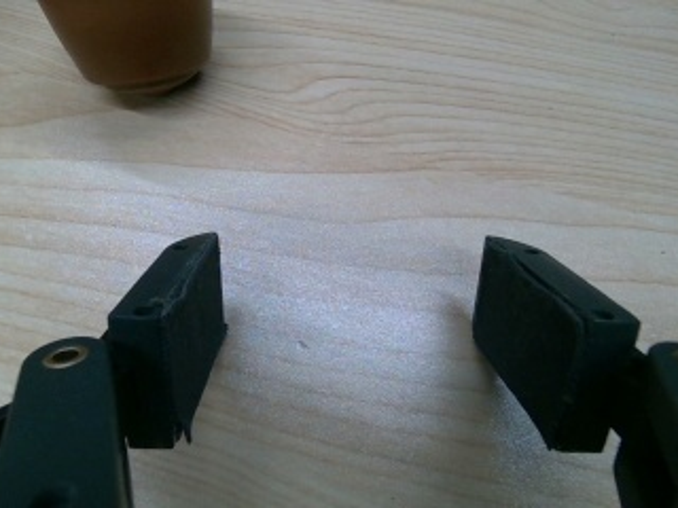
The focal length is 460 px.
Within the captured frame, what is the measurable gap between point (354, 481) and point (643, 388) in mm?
54

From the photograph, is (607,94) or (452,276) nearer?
(452,276)

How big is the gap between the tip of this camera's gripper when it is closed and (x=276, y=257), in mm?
19

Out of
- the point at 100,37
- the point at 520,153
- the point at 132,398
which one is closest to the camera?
the point at 132,398

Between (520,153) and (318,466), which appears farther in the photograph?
(520,153)

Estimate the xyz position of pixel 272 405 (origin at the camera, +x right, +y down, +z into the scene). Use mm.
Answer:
(-14, 33, 98)

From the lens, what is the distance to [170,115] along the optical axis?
5.39 inches

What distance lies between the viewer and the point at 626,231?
12.6cm

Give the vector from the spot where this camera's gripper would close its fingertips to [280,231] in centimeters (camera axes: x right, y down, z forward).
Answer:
(-1.8, -1.2, 0.7)

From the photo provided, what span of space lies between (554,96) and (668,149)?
36 mm

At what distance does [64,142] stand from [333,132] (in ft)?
0.259

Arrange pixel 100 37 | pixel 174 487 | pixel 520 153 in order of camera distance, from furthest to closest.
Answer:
pixel 520 153 → pixel 100 37 → pixel 174 487

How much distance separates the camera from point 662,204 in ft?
0.428

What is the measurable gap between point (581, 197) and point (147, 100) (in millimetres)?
130

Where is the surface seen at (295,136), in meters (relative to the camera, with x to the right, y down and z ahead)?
(-0.013, -0.035, 0.135)

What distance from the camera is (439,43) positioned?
6.27 inches

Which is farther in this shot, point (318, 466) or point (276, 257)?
point (276, 257)

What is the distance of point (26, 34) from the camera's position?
0.152m

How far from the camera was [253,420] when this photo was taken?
97mm

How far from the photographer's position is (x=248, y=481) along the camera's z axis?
91 mm

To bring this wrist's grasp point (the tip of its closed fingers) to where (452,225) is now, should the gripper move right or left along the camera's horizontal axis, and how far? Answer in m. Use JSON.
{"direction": "right", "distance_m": 0.027}

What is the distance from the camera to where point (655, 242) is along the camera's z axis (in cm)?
12.5

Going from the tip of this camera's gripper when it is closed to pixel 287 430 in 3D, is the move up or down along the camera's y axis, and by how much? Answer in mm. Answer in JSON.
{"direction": "down", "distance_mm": 31}

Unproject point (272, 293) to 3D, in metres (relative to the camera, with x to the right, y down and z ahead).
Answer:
(-0.016, 0.009, 0.111)

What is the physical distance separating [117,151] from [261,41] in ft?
0.206

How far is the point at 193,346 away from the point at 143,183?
7.1cm

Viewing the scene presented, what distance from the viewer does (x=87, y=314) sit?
105 millimetres
